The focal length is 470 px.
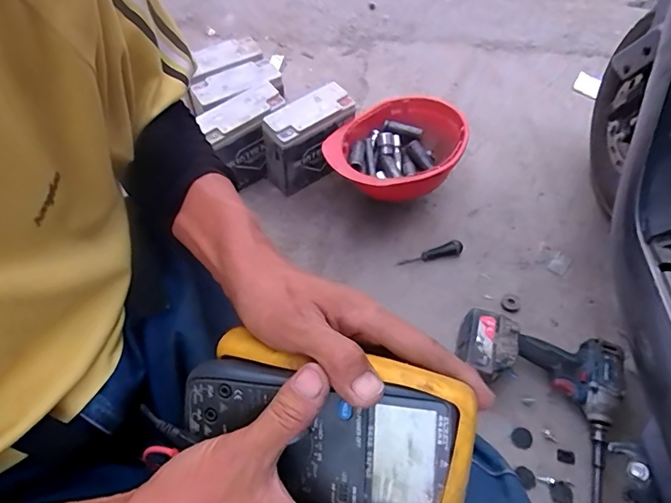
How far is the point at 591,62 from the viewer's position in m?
1.15

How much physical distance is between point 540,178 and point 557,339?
343 millimetres

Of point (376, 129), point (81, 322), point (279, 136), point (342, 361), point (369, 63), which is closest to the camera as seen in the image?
point (342, 361)

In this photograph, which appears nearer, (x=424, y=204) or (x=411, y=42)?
(x=424, y=204)

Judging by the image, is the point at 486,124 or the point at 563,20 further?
the point at 563,20

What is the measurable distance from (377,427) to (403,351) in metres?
0.05

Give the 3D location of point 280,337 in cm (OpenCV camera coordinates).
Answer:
(-3.3, 5.1, 27.6)

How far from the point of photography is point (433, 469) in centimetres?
26.1

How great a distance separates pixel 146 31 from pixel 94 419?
0.980 feet

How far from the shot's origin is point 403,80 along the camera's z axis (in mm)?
1118

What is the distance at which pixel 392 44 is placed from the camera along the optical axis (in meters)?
1.17

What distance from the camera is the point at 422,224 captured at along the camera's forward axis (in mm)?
932

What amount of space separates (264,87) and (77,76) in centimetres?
64.2

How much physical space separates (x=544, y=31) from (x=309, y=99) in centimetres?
71.4

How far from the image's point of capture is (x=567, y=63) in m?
1.14

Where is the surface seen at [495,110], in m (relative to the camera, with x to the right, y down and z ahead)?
(0.353, -0.314, 1.060)

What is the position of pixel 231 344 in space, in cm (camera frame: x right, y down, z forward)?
(-7.0, 6.2, 30.7)

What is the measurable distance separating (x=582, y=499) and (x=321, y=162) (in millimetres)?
699

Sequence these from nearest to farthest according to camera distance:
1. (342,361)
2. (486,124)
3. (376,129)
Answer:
(342,361) → (376,129) → (486,124)

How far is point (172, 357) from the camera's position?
1.196ft

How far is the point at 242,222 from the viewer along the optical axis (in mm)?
334

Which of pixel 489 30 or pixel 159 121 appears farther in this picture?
pixel 489 30

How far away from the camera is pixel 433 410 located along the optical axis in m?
0.26
